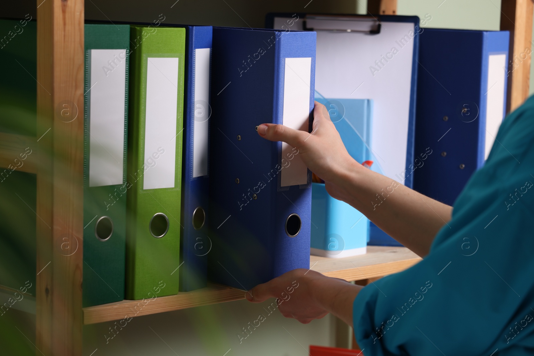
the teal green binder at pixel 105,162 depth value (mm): 954
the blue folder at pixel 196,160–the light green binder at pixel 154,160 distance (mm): 62
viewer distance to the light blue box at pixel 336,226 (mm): 1191
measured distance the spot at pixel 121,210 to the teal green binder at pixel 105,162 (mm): 58
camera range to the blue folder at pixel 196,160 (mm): 1027
